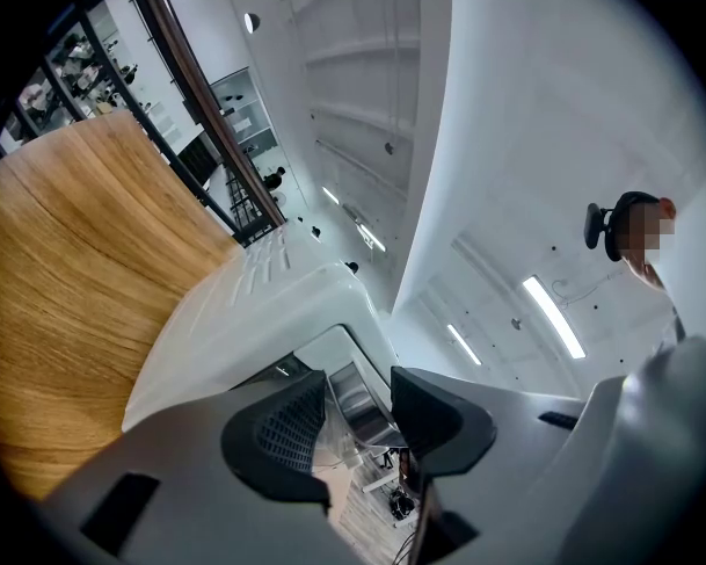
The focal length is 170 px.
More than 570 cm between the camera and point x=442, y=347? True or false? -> False
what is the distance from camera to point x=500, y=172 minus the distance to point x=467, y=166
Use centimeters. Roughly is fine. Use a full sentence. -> The camera's distance to point x=500, y=172 is greater than its distance to point x=467, y=166 by 26 cm.
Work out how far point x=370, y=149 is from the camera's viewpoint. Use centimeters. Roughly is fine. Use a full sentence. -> Looking through the camera, point x=370, y=149 is about 323 cm away.
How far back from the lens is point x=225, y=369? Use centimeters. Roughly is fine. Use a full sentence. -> Point x=225, y=369 is at a depth of 9 cm.
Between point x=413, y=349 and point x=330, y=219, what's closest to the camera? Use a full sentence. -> Looking at point x=413, y=349 and point x=330, y=219, the camera sits closer to point x=413, y=349.
